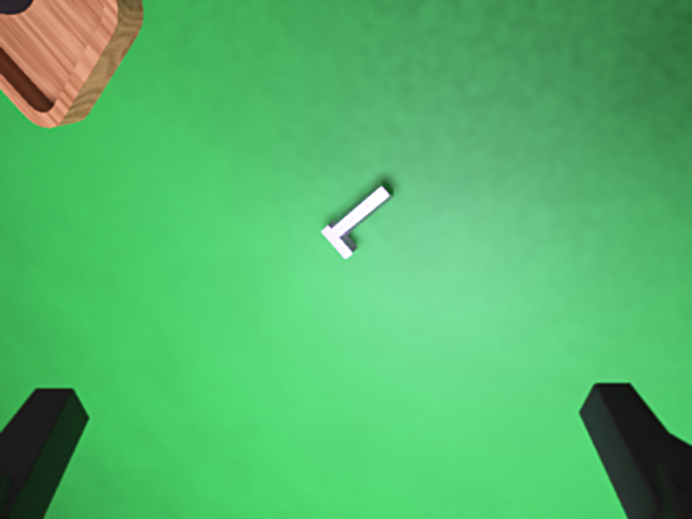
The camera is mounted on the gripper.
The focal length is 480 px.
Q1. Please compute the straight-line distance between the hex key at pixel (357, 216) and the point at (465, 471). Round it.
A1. Looks like 15 cm.

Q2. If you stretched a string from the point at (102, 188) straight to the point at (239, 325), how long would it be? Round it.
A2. That's roughly 11 cm.

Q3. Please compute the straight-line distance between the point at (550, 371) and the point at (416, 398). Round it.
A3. Best guess: 7 cm.

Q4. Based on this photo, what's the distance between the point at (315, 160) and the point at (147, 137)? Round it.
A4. Estimated: 9 cm.

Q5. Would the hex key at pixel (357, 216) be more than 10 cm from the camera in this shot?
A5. Yes.

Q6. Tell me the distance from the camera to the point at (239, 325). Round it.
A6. 27 cm or so.

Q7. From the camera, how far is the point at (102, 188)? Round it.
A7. It's 26 cm away.

